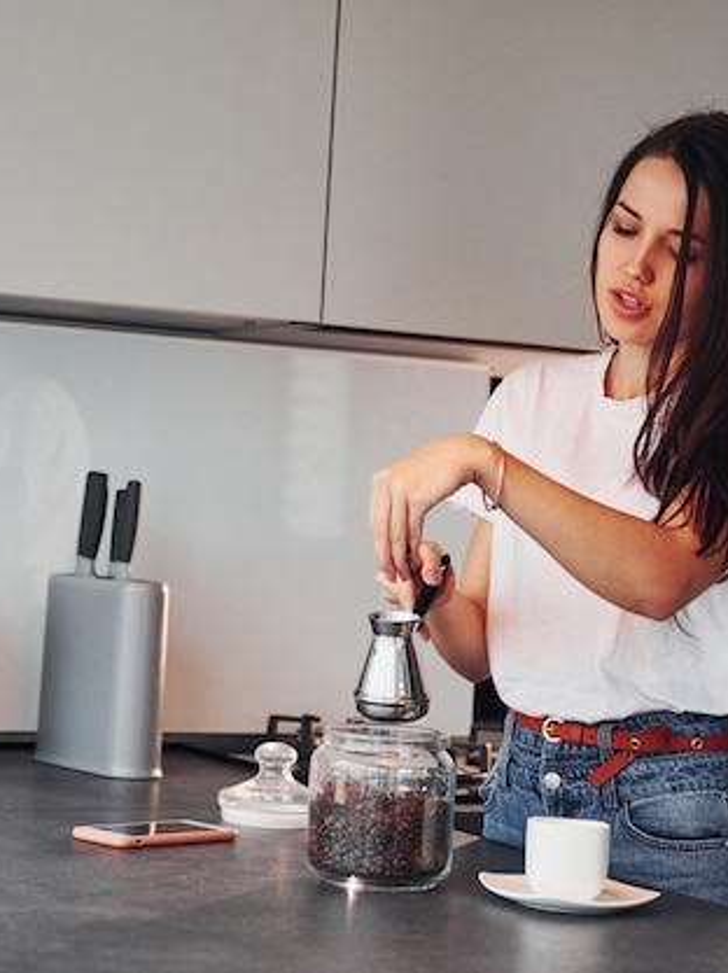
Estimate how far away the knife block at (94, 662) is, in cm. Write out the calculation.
Opposite edges: (112, 574), (99, 776)
Actual span parallel to the image plane ≈ 22.8 cm
Span in pixels = sqrt((112 - 99)^2 + (776 - 574)^2) = 202 px
Focal length ≈ 2060 px
Distance from the camera = focal length * actual span / span in pixels = 2060 * 22.8 / 202 = 232.5 cm
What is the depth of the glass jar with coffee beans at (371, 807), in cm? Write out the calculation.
Opposite edges: (380, 724), (380, 891)
Actual span parallel to the image plane ≈ 13.0 cm
Span in pixels = 891 - 724 = 167 px
Distance from the camera = focal length * actual span / span in pixels = 2060 * 13.0 / 167 = 160.4 cm
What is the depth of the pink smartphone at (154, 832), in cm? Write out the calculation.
Opposite edges: (73, 839), (234, 828)
Actual span parallel to the image plane ≈ 14.3 cm
Span in pixels = sqrt((234 - 73)^2 + (839 - 828)^2) = 161 px
Distance from the camera = focal length * actual span / span in pixels = 2060 * 14.3 / 161 = 183.0 cm
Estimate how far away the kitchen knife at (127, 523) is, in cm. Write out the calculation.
Opposite edges: (129, 480), (120, 578)
Actual span parallel to the image plane ≈ 11.4 cm
Span in pixels = sqrt((129 - 120)^2 + (578 - 480)^2) = 98 px
Distance from the camera = focal length * actual span / span in pixels = 2060 * 11.4 / 98 = 239.6 cm
